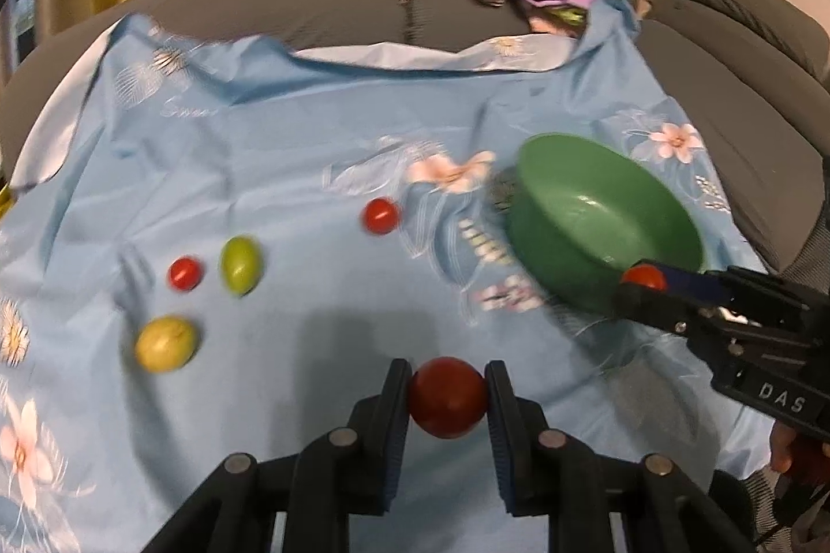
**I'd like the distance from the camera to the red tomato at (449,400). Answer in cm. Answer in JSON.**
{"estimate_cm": 10.0}

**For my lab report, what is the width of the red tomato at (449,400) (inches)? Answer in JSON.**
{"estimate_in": 1.0}

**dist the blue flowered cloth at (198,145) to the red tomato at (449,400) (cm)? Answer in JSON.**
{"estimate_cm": 37.5}

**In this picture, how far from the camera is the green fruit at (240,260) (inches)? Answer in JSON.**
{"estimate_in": 8.6}

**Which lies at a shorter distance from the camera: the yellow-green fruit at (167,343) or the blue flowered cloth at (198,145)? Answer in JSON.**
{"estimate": "yellow-green fruit"}

